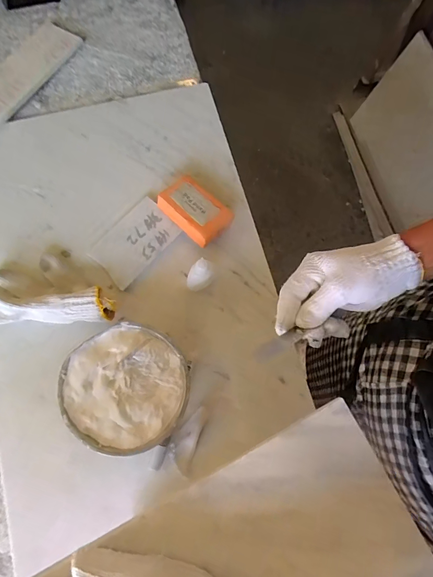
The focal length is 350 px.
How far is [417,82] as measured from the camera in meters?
1.159

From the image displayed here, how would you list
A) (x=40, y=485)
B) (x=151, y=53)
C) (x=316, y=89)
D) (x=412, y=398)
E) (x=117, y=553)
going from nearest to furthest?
(x=117, y=553)
(x=412, y=398)
(x=40, y=485)
(x=151, y=53)
(x=316, y=89)

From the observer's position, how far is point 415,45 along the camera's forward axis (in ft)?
3.669

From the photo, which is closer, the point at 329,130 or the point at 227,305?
the point at 227,305

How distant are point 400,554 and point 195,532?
0.157 meters

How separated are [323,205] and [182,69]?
92.7cm

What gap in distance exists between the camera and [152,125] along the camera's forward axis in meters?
0.546

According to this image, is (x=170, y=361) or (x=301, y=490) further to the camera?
(x=170, y=361)

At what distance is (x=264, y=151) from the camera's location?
1401mm

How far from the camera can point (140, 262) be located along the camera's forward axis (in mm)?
489

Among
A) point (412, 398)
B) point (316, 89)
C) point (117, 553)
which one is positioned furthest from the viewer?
point (316, 89)

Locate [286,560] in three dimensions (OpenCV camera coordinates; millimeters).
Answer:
(52, 201, 263)

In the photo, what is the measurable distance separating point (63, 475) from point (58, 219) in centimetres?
33.9

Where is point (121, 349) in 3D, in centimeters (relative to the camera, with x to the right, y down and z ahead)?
(-11.4, 7.3, 42.5)

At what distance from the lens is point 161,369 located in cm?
42.3

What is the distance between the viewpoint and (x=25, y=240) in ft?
1.643

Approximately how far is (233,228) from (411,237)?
235 millimetres

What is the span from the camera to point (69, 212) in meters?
0.513

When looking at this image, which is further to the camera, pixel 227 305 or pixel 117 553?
pixel 227 305

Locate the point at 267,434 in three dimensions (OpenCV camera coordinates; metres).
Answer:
(0.065, 0.184, 0.446)

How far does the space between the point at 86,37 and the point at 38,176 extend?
0.276 m

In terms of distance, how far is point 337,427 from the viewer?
11.35 inches

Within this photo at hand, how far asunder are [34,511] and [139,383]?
201mm
